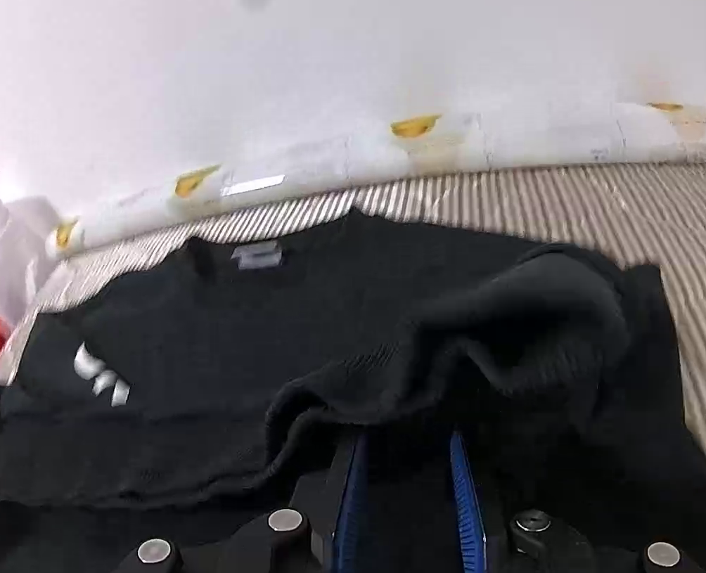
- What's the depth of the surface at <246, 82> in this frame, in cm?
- 41 centimeters
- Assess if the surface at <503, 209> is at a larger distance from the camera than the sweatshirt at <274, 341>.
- yep
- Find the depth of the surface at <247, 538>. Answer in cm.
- 7 centimeters
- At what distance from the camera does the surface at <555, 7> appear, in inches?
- 12 inches
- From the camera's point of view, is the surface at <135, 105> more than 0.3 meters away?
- yep
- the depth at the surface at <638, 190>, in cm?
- 30 centimeters
